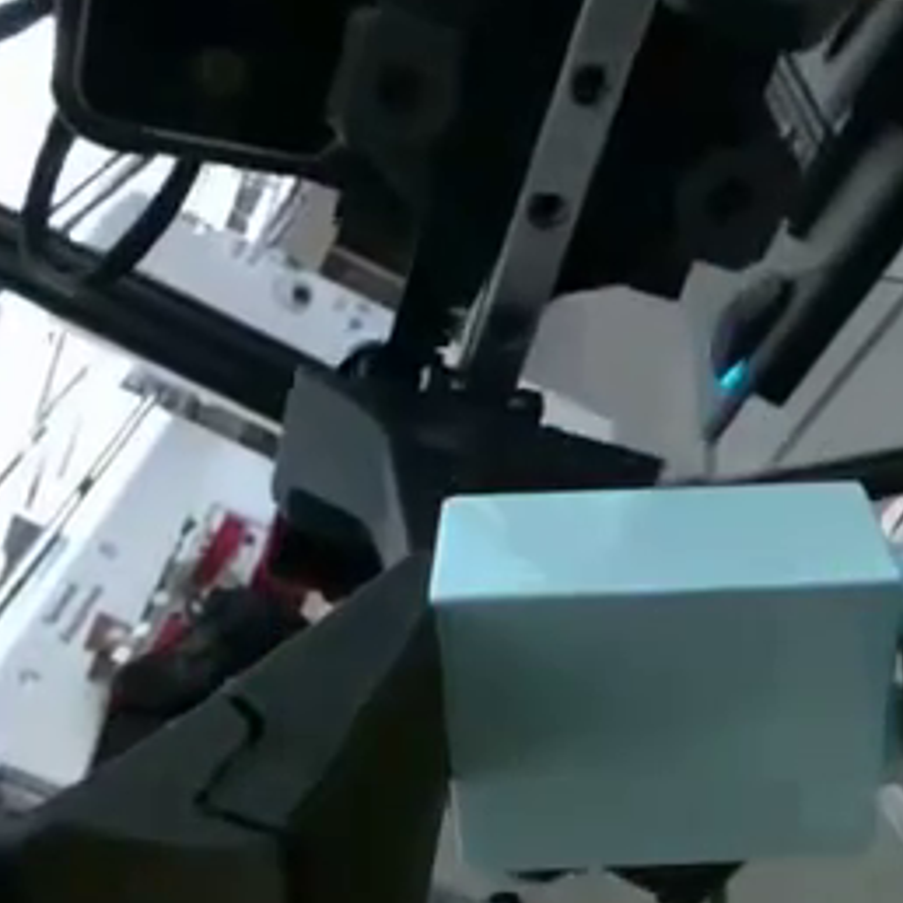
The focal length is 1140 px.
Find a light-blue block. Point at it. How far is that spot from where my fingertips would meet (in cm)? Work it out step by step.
Where the fingertips would meet: pixel (684, 601), depth ~ 10.9 cm
Light-blue block: pixel (670, 624), depth ~ 9.5 cm
Forward = object depth - fingertip depth = 9.5 - 10.9 = -1.4 cm
Right of the fingertips ~ -0.3 cm
Down from the fingertips ~ 0.0 cm
Distance = sqrt(forward**2 + right**2 + down**2) = sqrt((-1.4)**2 + (-0.3)**2 + 0.0**2) = 1.4 cm
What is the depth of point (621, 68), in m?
0.16
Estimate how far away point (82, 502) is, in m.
4.97
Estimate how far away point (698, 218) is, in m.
0.18
